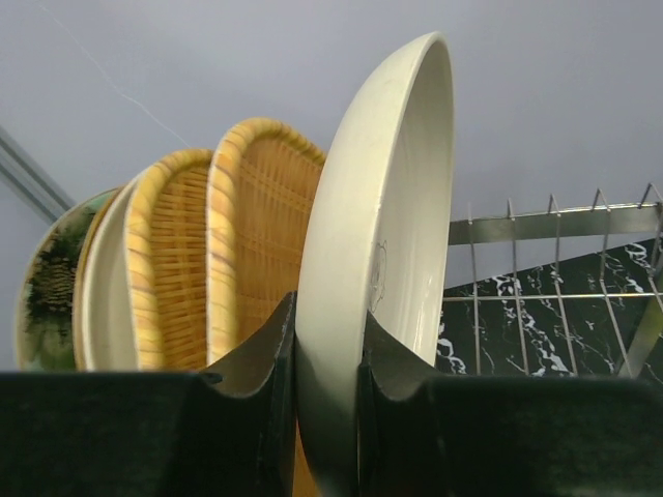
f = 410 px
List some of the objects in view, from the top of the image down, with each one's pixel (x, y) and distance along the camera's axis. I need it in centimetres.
woven wicker basket: [264, 175], 21.3 cm
metal dish rack: [601, 217], 29.6 cm
woven wicker basket: [165, 229], 19.3 cm
green patterned plate: [44, 327], 21.9 cm

